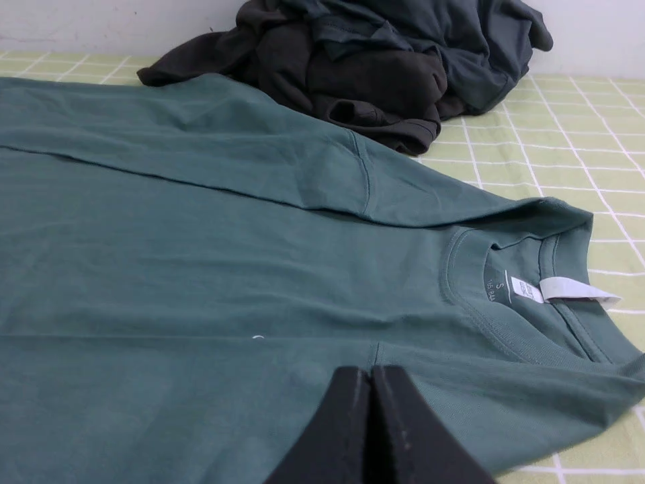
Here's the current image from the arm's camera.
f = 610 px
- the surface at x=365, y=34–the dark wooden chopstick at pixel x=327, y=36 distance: Not in this picture
- closer to viewer the surface at x=369, y=82 vs the surface at x=410, y=251: The surface at x=410, y=251
- range to the surface at x=300, y=213: 18.3 in
- white neck label position in the image: x=569, y=288
